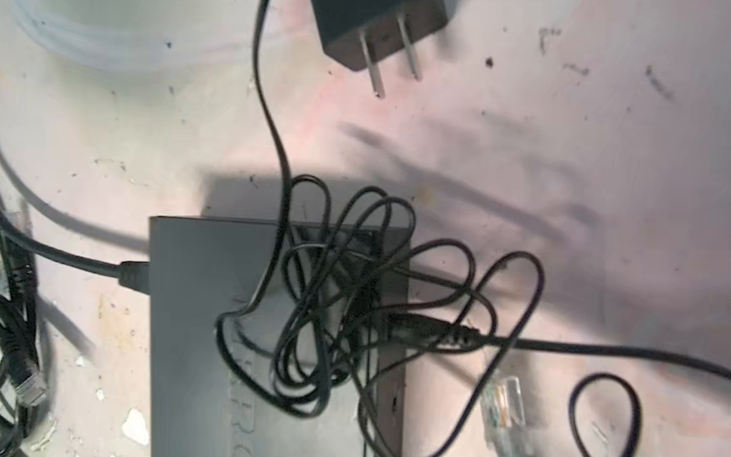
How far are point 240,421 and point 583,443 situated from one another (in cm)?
11.0

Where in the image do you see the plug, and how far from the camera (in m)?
(135, 273), 0.185 m

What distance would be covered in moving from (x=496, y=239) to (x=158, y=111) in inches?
6.33

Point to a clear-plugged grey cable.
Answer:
[504, 404]

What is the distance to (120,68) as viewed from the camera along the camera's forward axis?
211 millimetres

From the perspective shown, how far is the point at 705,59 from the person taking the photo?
0.118 m

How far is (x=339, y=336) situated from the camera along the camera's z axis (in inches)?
5.13

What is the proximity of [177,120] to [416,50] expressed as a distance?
114mm

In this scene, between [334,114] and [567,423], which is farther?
[334,114]

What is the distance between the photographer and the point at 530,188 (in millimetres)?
135

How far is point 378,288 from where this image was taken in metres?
0.133

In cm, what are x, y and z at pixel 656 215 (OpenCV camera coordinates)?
(7.6, -0.3, 12.3)

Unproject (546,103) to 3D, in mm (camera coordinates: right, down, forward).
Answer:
(52, -34, 133)

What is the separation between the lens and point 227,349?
15.0 cm

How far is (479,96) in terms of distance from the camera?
0.141 meters

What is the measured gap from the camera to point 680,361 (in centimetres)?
12.0

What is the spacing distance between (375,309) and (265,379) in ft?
0.156

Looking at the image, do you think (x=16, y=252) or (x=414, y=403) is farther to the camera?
(x=16, y=252)

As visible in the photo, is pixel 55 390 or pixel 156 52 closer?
pixel 156 52
